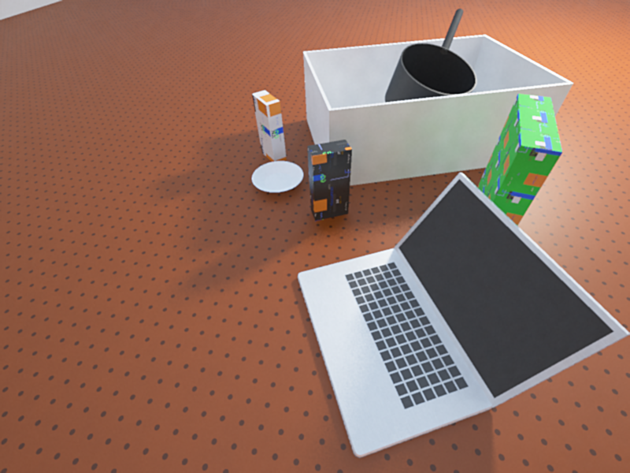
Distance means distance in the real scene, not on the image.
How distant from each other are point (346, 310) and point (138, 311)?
409 millimetres

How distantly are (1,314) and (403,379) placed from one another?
780 millimetres

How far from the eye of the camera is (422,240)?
64.1cm

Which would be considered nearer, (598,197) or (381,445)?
(381,445)

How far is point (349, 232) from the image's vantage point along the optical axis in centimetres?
75.6

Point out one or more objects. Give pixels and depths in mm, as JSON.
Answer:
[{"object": "box", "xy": [269, 126], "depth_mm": 864}, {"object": "pot", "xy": [431, 70], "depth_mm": 890}]

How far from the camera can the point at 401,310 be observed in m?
0.60

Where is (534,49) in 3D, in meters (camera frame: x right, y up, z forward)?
(1.073, 0.915, 1.557)

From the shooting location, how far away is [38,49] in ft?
5.93

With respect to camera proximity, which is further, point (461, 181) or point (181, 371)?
point (461, 181)

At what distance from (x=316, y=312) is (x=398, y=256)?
22.0 centimetres

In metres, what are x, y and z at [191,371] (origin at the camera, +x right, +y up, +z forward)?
(-0.211, -0.231, 0.545)

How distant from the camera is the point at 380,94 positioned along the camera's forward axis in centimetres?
111.7

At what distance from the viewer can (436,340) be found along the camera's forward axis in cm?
55.6

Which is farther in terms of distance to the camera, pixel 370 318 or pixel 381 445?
pixel 370 318

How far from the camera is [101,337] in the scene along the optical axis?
0.59 m

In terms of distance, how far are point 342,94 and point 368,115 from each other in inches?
16.21

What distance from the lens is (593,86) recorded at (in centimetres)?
125.5
